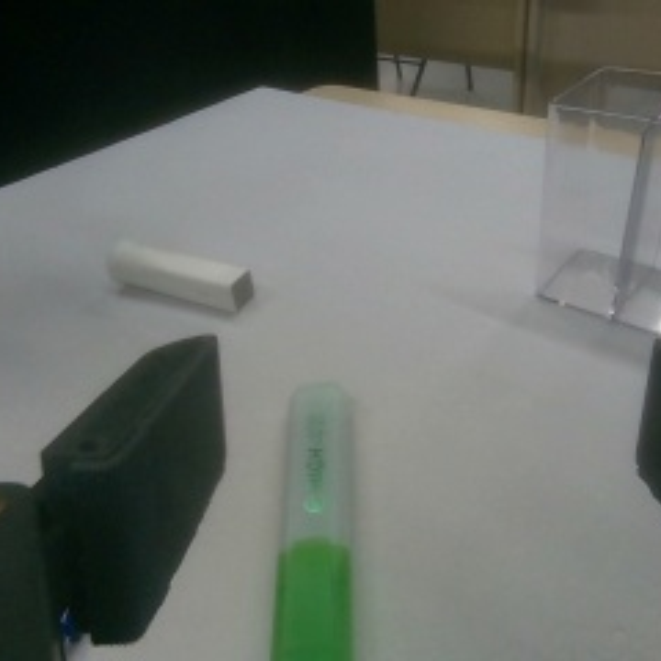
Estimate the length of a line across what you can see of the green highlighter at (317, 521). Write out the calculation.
True size ≈ 2.5 cm
Endpoints: (282, 521), (353, 521)
Size in pixels = 353 - 282 = 71 px
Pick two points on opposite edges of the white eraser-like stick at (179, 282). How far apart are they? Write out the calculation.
True size ≈ 2.5 cm
Endpoints: (175, 298), (186, 255)
Size in pixels = √((186 - 175)² + (298 - 255)²) = 44 px
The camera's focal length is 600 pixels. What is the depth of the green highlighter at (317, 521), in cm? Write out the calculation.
Distance = focal length · true size / size in pixels = 600 · 2.5 / 71 = 21.1 cm
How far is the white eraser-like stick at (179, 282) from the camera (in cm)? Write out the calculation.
Distance = focal length · true size / size in pixels = 600 · 2.5 / 44 = 34.1 cm
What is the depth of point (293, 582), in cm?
18.6
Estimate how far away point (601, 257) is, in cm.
27.8
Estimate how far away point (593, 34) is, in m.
1.61
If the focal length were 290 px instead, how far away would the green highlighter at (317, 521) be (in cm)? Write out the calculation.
Distance = focal length · true size / size in pixels = 290 · 2.5 / 71 = 10.2 cm
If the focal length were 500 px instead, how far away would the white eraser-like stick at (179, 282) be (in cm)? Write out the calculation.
Distance = focal length · true size / size in pixels = 500 · 2.5 / 44 = 28.4 cm
